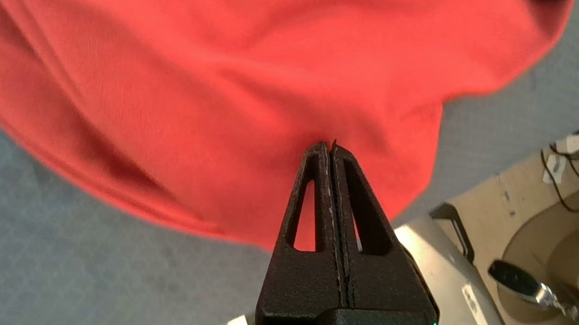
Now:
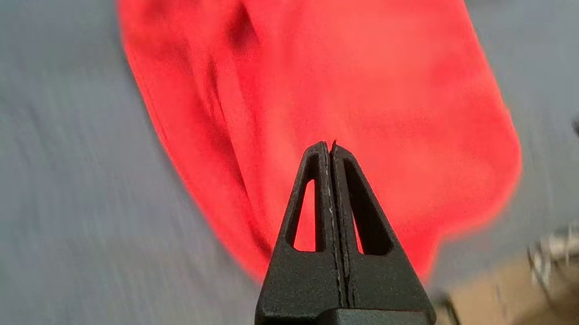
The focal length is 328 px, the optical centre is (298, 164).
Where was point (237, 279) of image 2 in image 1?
[102, 219]
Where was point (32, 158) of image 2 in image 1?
out of view
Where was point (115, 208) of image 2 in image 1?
out of view
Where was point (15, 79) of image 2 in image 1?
out of view
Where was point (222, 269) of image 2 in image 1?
[71, 208]
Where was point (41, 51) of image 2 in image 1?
out of view
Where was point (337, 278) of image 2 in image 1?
on the gripper
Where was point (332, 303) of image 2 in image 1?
on the gripper
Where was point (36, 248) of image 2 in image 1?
out of view
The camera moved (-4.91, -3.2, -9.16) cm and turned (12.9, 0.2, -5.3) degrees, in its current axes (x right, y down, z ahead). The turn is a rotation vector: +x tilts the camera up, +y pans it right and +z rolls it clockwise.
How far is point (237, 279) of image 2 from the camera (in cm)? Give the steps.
Match in image 1: (102, 219)
Lens distortion: small
With the camera's turn undone = (102, 219) rotated by (-12.9, -0.2, 5.3) degrees = (81, 279)
Parallax in x = 81 - 237 = -156 px
Pixels from centre = 81 - 298 = -217 px
Depth = (focal length * move right - pixels from centre * move ahead) / parallax = (328 * (-4.91) - (-217) * (-9.16)) / (-156) = (-1610.48 - 1987.72) / (-156) = -3598.2 / (-156) = 23.1 cm
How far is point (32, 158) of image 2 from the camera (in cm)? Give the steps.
Match in image 1: out of view, so can't triangulate
Depth ~ 18.6 cm
